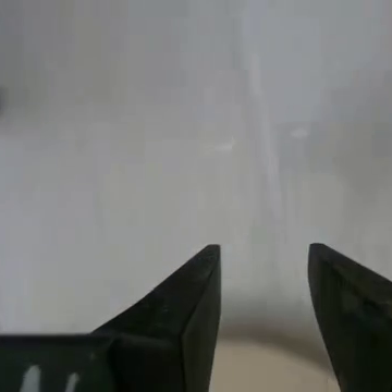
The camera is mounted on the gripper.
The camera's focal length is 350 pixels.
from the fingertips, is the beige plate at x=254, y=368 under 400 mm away yes
